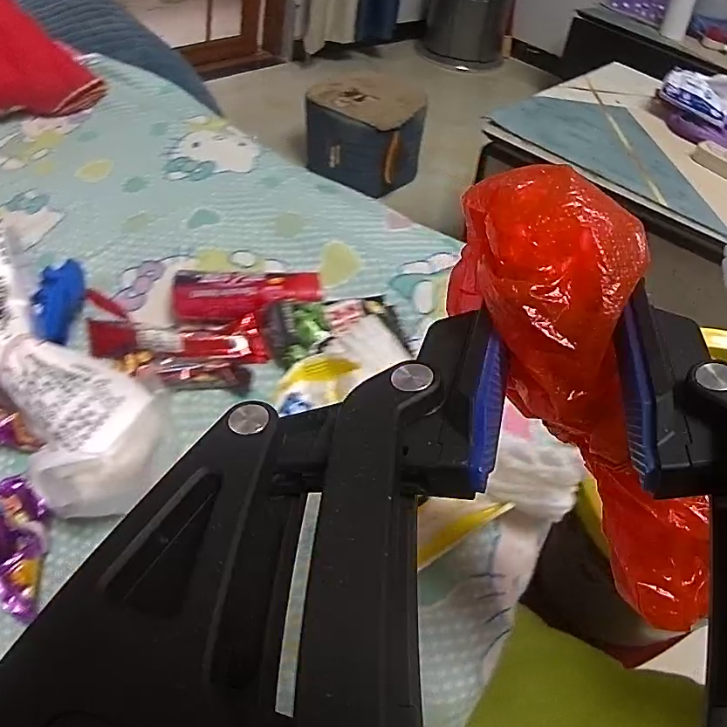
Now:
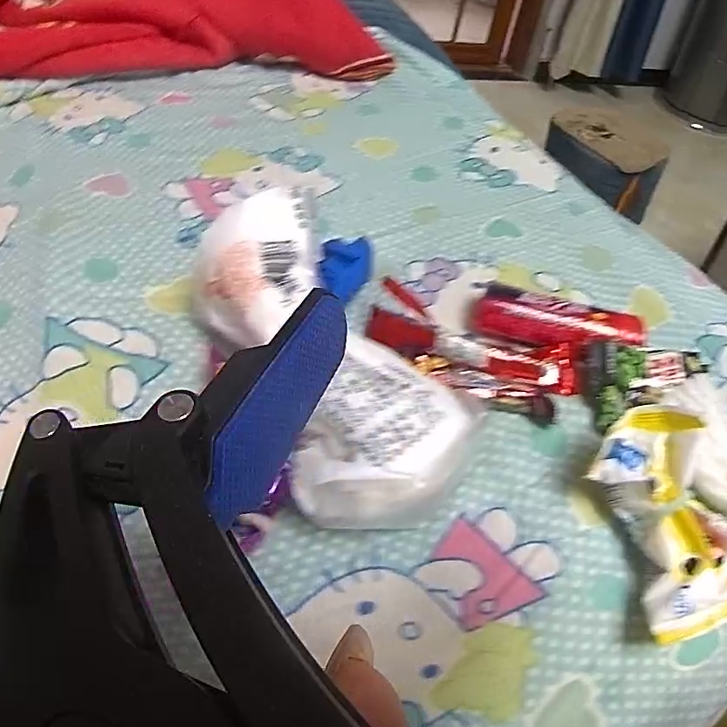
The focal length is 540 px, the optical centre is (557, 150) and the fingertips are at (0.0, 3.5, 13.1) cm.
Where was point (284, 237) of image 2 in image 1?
out of view
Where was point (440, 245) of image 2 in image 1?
[148, 249]
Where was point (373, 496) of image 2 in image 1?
[84, 480]
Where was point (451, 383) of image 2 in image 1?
[154, 372]
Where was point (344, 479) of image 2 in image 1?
[52, 467]
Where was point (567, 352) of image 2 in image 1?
[253, 321]
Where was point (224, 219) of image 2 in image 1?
out of view
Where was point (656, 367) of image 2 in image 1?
[337, 318]
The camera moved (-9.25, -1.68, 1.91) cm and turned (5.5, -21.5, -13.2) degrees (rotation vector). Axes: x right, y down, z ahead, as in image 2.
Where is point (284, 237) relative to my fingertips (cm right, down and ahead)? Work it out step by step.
In image 1: out of view, so can't triangulate
Depth: about 21.2 cm
Right of the camera: about -11.9 cm
Down from the camera: about 3.8 cm
Offset = (right, down, depth) - fingertips = (-11.9, 3.8, 21.2) - (0.0, 3.5, 13.1) = (-11.9, 0.3, 8.1) cm
Would closing now pinch that exact spot? no
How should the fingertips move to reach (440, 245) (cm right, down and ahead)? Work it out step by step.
In image 1: (148, 249)
Lens distortion: too large to triangulate
Depth: about 34.5 cm
Right of the camera: about -7.7 cm
Down from the camera: about 6.3 cm
Offset = (right, down, depth) - fingertips = (-7.7, 6.3, 34.5) - (0.0, 3.5, 13.1) = (-7.7, 2.8, 21.4) cm
Would closing now pinch that exact spot? no
